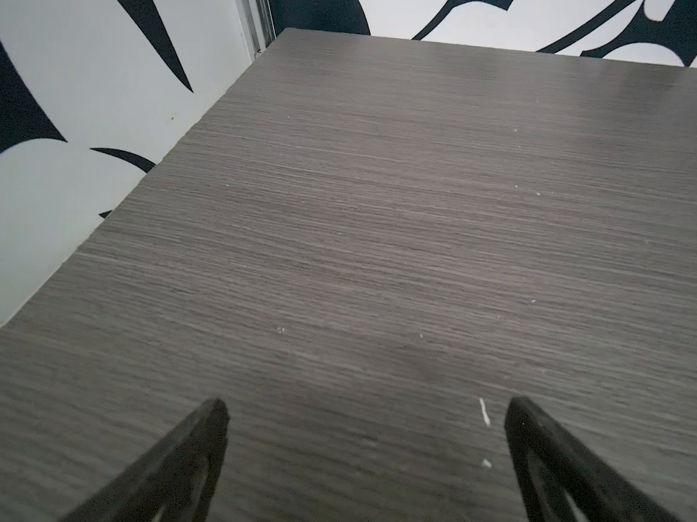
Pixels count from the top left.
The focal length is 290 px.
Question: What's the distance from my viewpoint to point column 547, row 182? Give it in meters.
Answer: 0.202 meters.

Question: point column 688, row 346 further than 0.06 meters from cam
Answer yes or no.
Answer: Yes.

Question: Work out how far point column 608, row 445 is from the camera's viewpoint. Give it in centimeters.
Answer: 11.5 centimeters.

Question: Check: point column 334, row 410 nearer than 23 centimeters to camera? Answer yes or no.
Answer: Yes.

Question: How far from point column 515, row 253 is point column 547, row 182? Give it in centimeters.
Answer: 7.5 centimeters.

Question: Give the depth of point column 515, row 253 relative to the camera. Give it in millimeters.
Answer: 168 millimeters.

